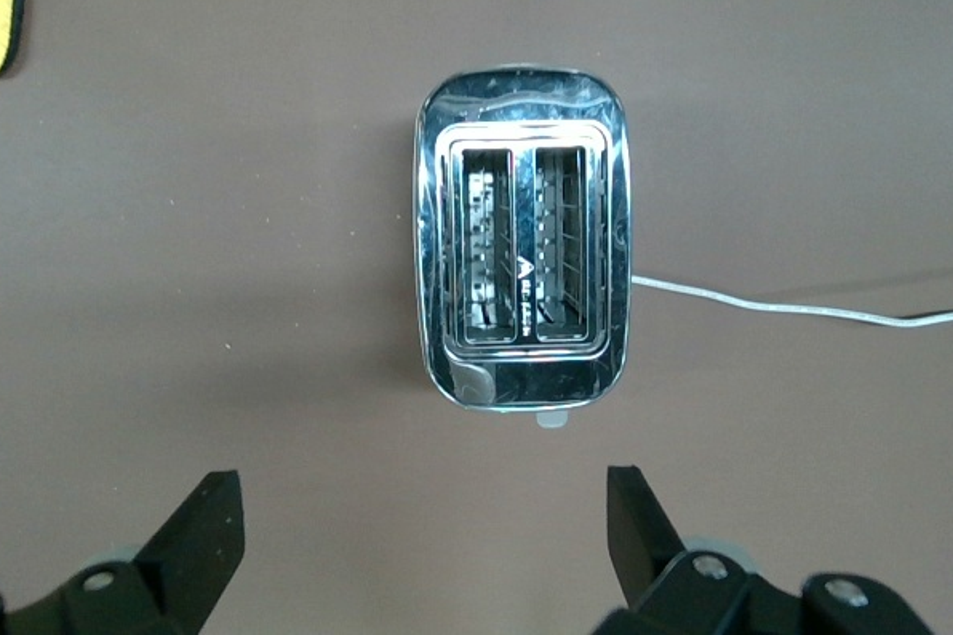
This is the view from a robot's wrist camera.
Relative to the jaws, the side-to-side position of the toaster located at (523, 363) is 6 centimeters right.
To be level with the toaster located at (523, 363), the gripper must still advance 28 centimeters.
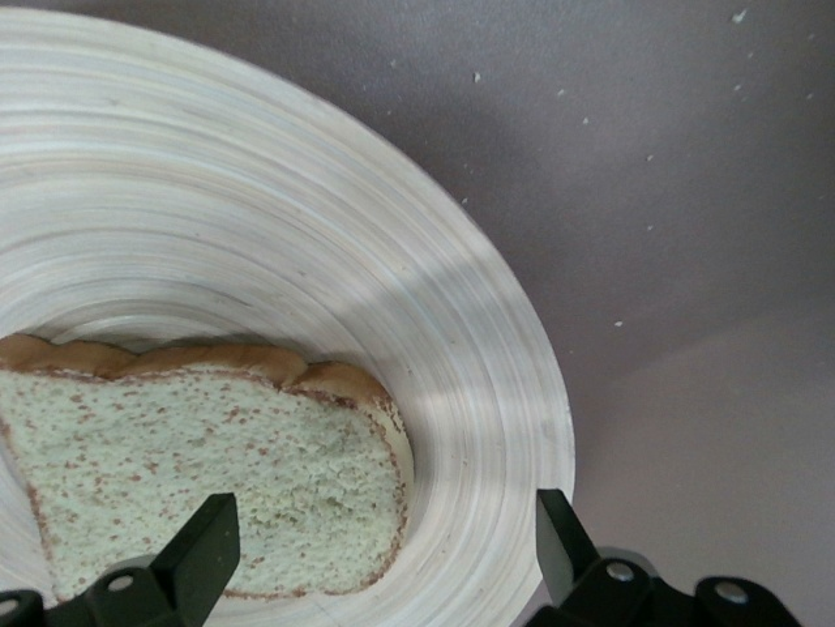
Relative to the jaws, the side-to-side position of the bread located at (196, 483) is 7 centimeters left.
To be level with the bread located at (196, 483), the gripper must still advance 2 centimeters.
